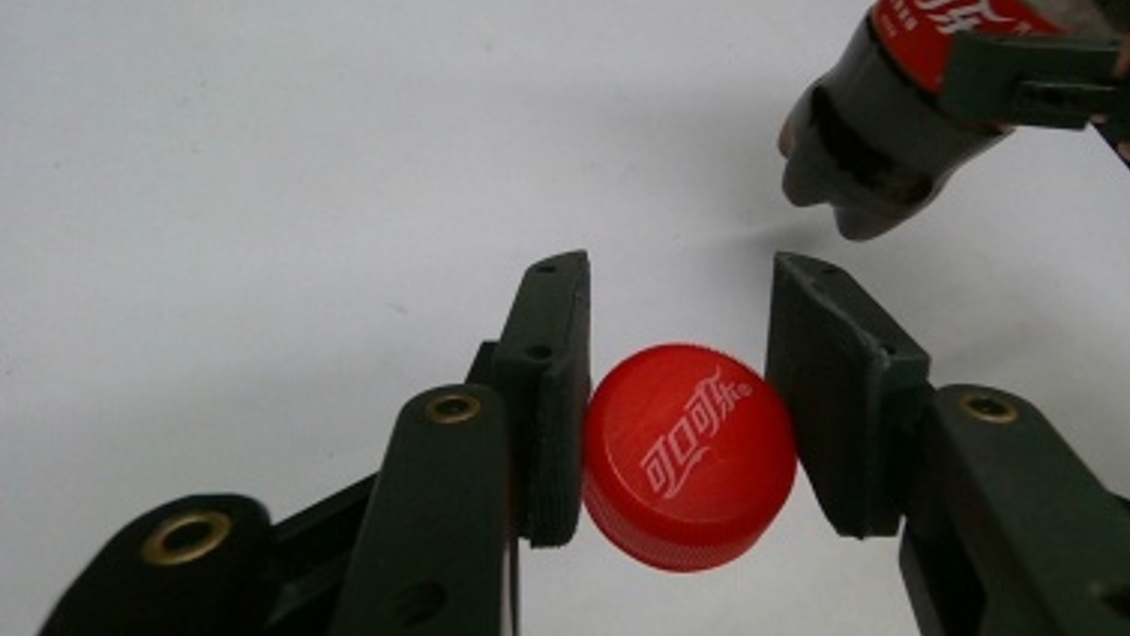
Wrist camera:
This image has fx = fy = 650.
Query: How far should the jaws open to grab the red bottle cap at (690, 454)?
Result: 1.2 inches
Query: The red bottle cap at (690, 454) — depth?
Result: 3.4 inches
